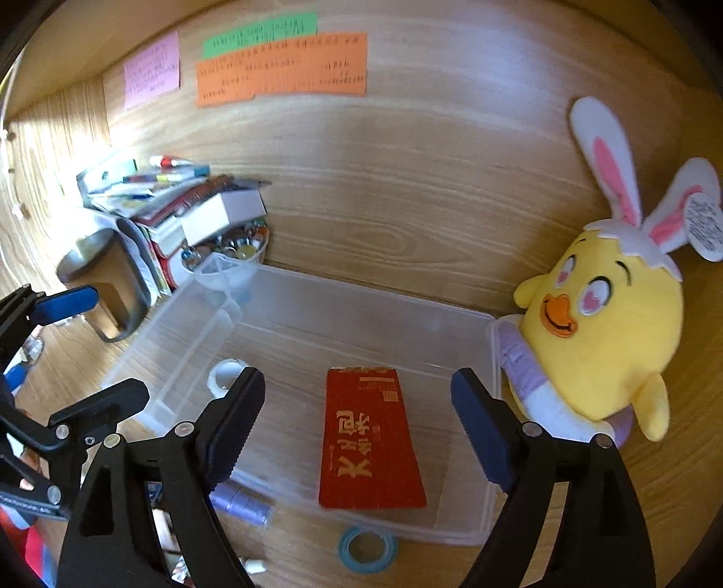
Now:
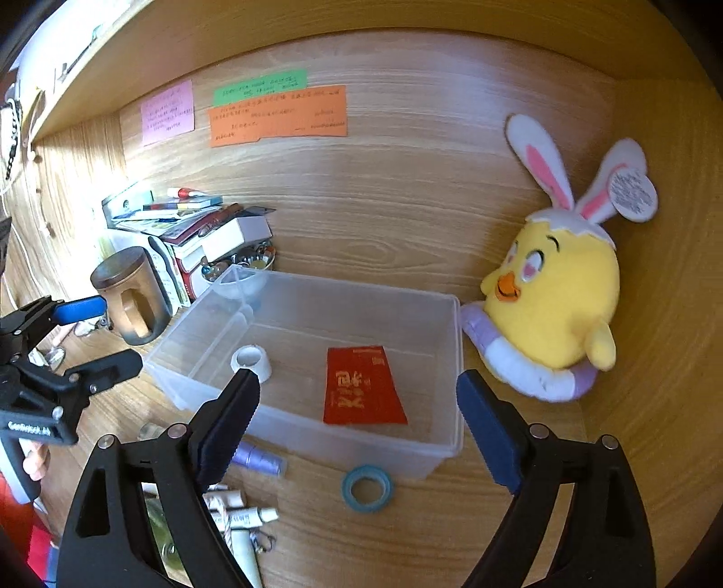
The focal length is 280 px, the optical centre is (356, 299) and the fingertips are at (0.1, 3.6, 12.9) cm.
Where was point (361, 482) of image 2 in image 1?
[361, 538]
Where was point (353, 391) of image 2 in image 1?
[357, 443]
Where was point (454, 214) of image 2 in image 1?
[492, 205]
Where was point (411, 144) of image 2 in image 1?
[445, 112]
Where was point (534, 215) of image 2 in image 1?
[598, 227]
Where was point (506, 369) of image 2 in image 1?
[547, 421]
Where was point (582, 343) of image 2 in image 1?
[633, 398]
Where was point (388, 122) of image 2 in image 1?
[418, 82]
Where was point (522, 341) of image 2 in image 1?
[568, 388]
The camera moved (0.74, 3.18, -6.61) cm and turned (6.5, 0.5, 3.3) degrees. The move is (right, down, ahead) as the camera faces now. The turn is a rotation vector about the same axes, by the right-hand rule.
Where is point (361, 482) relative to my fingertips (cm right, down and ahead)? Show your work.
Match in image 1: (361, 538)
Lens distortion: too large to triangulate
Estimated depth: about 19.0 cm
Right of the camera: about 0.4 cm
Down from the camera: about 14.7 cm
Offset = (right, down, depth) - fingertips = (0.4, 14.7, 19.0) - (0.1, 3.6, 12.9) = (0.3, 11.1, 6.1) cm
Between the fingers? no
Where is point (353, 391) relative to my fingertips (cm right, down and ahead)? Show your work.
Match in image 1: (357, 443)
Lens distortion: too large to triangulate
Estimated depth: about 20.7 cm
Right of the camera: about -0.3 cm
Down from the camera: about 7.0 cm
Offset = (right, down, depth) - fingertips = (-0.3, 7.0, 20.7) - (0.1, 3.6, 12.9) = (-0.4, 3.4, 7.8) cm
Between the fingers? no
